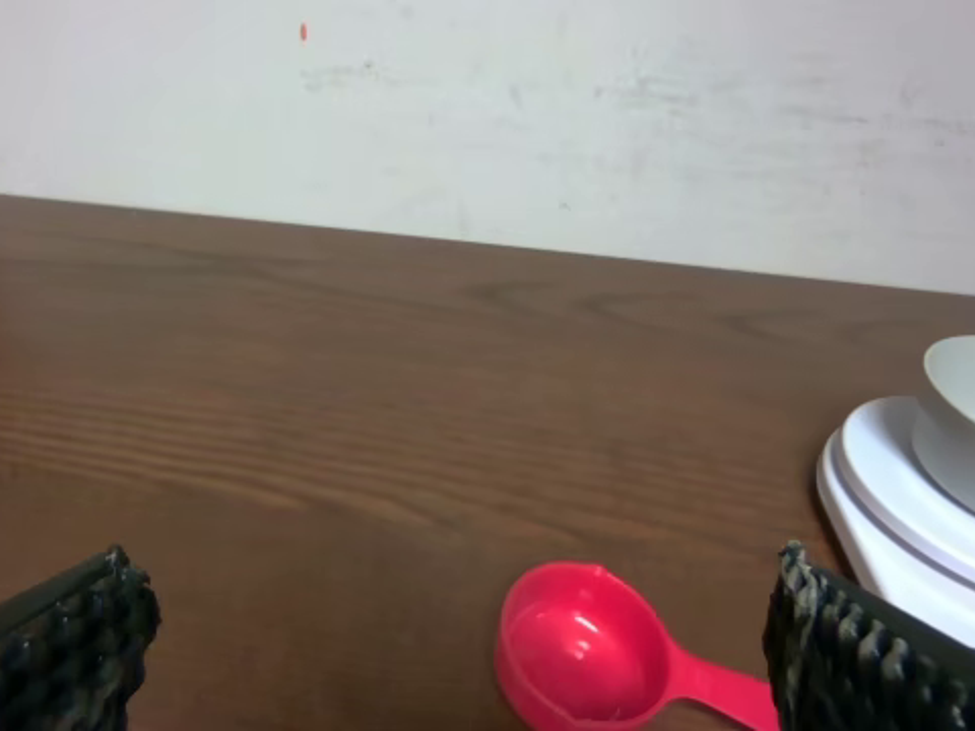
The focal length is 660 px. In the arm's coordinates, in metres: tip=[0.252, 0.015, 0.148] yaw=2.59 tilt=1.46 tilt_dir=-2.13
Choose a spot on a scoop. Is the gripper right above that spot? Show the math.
Scoop: pixel (594, 667)
Spot straight below the gripper: below the image
Error right in the image ≈ 0.060 m
Error up in the image ≈ 0.088 m
Image right, in the arm's axes = (cos(yaw), sin(yaw)) = (cos(2.59), sin(2.59)) = (-0.852, 0.524)
Image up, in the arm's axes = (-sin(yaw), cos(yaw)) = (-0.524, -0.852)
Move = error right * image right + error up * image up = 0.060 * (-0.852, 0.524) + 0.088 * (-0.524, -0.852) = (-0.097, -0.044) m
Target = tip + move = (0.252, 0.015) + (-0.097, -0.044) = (0.155, -0.029) m
Distance to move = sqrt((-0.097)^2 + (-0.044)^2) = 0.107 m
Lined up (within 0.02 m)? 0.107 >= 0.02, so no
